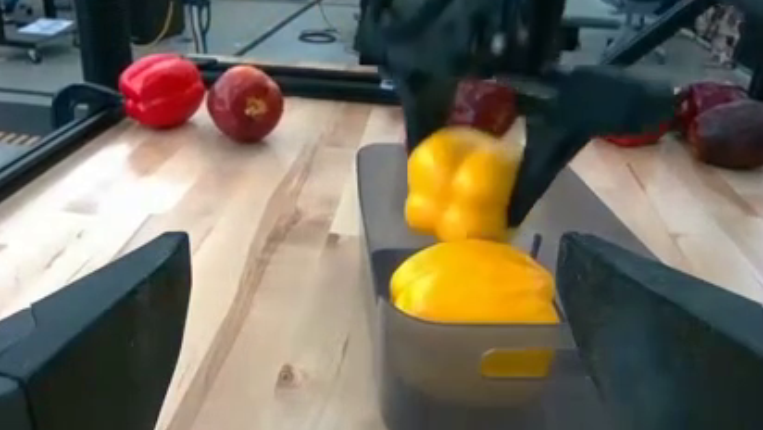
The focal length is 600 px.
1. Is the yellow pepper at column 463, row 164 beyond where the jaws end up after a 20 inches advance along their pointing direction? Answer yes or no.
No
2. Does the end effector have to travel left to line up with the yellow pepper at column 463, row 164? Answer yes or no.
No
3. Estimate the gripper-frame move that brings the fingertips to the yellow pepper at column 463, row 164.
Right: 2.8 inches; down: 2.7 inches; forward: 9.0 inches
